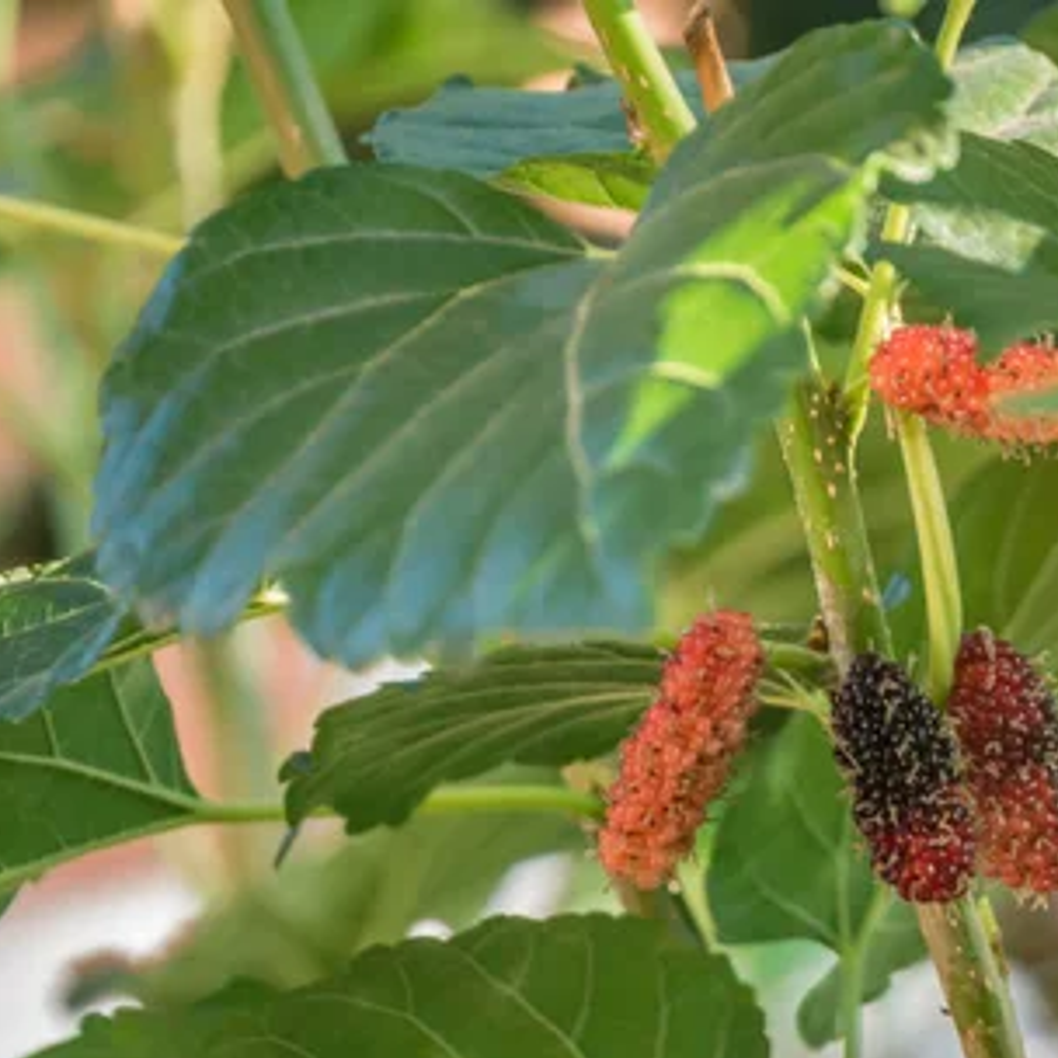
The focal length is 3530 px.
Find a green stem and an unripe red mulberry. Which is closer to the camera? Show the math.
Green stem: at (440, 805), depth ~ 38.7 cm
Unripe red mulberry: at (683, 749), depth ~ 32.0 cm
Comparison: 32.0 < 38.7
Closer: unripe red mulberry
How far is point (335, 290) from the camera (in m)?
0.28
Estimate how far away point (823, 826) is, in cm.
39.8
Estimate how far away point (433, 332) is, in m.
0.28
